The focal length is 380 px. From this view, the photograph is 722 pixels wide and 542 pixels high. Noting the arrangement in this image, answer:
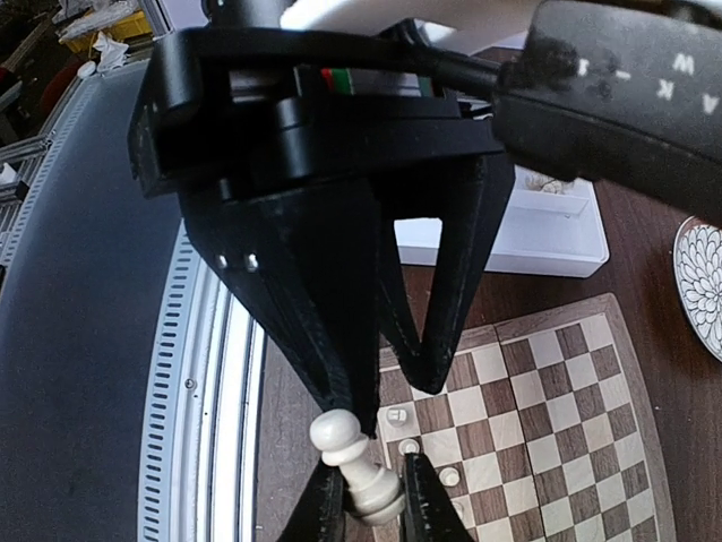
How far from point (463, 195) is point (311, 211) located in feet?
0.164

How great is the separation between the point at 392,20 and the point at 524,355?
32.0 cm

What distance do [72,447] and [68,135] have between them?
0.548m

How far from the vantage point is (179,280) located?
0.400m

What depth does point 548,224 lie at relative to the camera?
15.78 inches

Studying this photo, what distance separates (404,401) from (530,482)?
0.443 feet

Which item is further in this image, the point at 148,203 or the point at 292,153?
the point at 148,203

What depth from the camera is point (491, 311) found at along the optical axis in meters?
0.367

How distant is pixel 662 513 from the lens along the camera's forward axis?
240mm

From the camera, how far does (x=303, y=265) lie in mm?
67

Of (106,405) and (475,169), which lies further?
(106,405)

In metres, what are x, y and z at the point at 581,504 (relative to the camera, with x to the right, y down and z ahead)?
(0.194, 0.208, 0.259)

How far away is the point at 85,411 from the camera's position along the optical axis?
33.8cm

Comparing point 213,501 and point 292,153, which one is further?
point 213,501

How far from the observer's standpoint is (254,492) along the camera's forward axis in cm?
30.7

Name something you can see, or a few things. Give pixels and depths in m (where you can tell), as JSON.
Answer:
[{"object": "patterned plate", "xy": [703, 283]}, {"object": "cream pawn", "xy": [362, 466], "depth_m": 0.079}]

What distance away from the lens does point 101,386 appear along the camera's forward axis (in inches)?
13.78

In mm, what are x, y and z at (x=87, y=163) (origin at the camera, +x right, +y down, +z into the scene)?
(-444, -173, 499)
